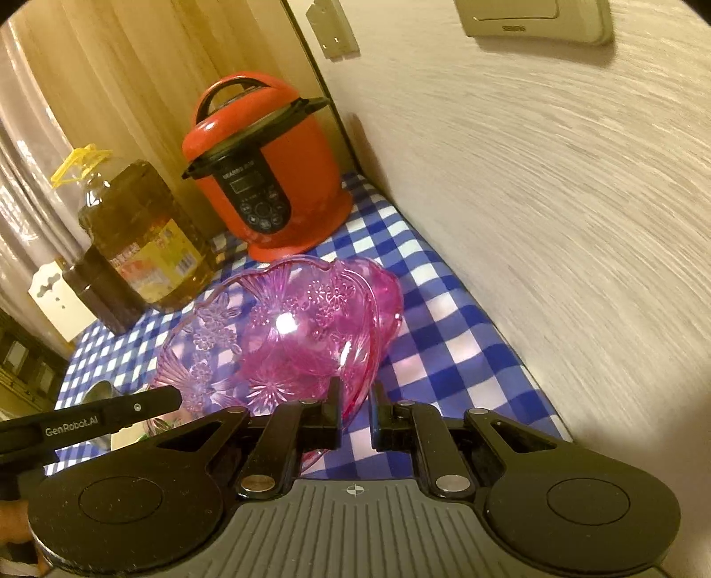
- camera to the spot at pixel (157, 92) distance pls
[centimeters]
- 45.0 centimeters
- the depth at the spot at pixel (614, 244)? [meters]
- 0.104 meters
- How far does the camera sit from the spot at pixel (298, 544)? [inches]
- 1.6 inches
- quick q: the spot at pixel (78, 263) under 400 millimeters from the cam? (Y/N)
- N
